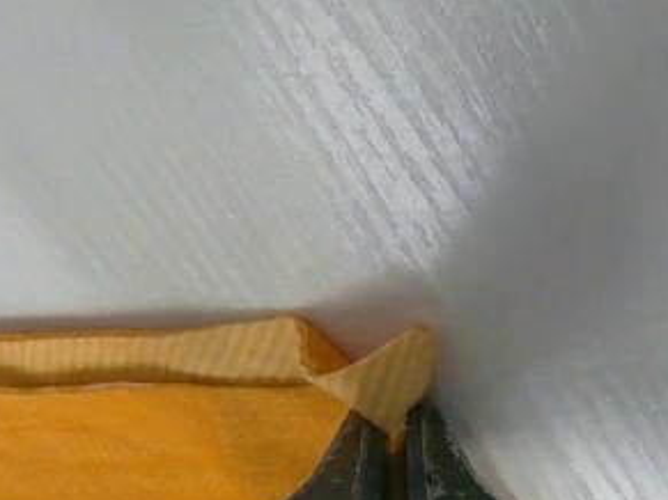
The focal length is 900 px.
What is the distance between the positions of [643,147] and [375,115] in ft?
0.11

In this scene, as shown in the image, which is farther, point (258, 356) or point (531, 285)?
point (258, 356)

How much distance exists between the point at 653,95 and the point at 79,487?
0.434 ft

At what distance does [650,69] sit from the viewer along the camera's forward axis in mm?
94

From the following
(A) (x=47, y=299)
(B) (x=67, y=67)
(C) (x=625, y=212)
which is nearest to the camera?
(C) (x=625, y=212)

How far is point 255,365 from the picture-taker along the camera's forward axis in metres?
0.14

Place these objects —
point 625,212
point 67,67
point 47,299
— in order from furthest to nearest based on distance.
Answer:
1. point 47,299
2. point 67,67
3. point 625,212

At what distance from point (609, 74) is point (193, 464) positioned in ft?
0.34

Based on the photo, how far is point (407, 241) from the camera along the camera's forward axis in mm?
122

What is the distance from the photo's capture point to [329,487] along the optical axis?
0.10 m

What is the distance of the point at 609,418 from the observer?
126 millimetres

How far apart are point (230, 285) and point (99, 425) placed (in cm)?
4.3

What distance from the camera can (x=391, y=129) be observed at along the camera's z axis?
0.11m

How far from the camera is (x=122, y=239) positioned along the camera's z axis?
147 millimetres

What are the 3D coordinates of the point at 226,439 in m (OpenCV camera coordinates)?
(-0.018, 0.032, 0.155)

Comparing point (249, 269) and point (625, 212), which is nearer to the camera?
point (625, 212)

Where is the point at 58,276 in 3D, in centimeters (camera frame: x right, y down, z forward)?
(-4.7, 0.5, 16.0)

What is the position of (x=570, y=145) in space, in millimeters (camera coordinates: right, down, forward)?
(27, -12, 103)

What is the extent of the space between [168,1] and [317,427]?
0.07m

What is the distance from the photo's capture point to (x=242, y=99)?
119 mm

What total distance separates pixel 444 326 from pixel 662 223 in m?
0.04

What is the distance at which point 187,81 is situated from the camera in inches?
4.77

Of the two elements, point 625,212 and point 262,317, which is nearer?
point 625,212
